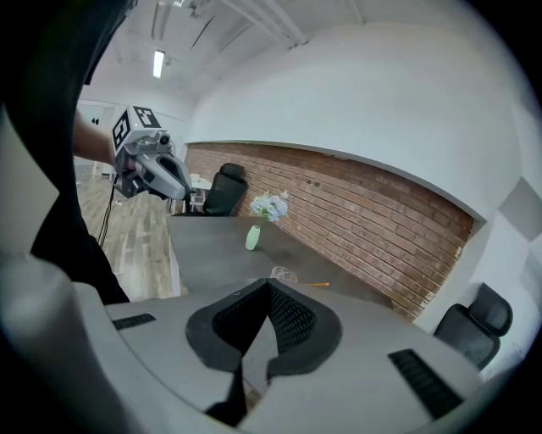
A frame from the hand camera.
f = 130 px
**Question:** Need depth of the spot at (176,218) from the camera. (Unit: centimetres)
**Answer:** About 64.7 cm

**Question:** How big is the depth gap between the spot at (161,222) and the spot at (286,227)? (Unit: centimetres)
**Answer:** About 56.3 cm

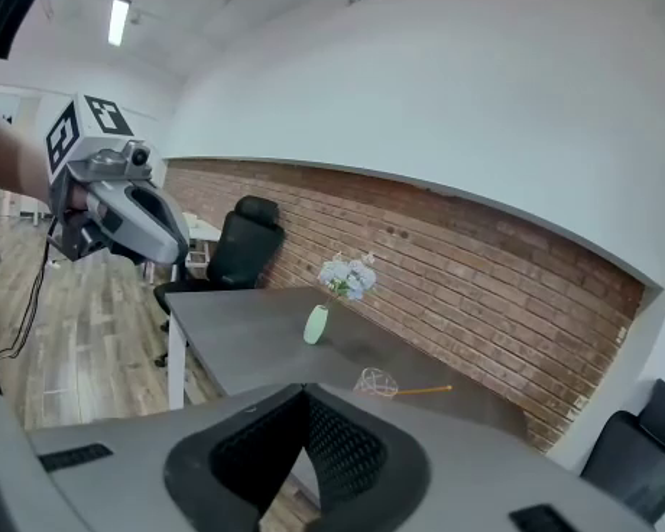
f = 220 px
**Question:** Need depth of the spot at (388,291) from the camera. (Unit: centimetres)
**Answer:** About 103.5 cm

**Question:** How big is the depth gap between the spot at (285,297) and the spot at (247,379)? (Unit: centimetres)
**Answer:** About 54.0 cm

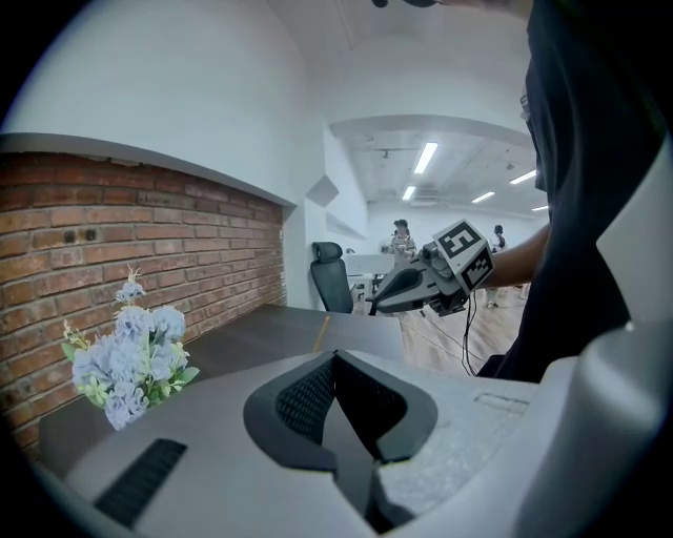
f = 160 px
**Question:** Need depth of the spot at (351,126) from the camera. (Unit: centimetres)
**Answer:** About 107.9 cm

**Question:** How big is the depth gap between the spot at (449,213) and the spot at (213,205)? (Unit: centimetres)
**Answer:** About 409.9 cm

